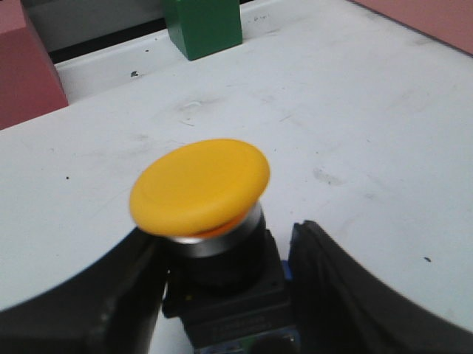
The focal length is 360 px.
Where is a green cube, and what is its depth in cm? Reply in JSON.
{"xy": [204, 27], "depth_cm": 27.6}
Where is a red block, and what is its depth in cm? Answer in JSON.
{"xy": [32, 92], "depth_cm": 24.5}
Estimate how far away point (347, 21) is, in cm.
30.9
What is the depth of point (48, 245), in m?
0.18
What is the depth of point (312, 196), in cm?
18.3
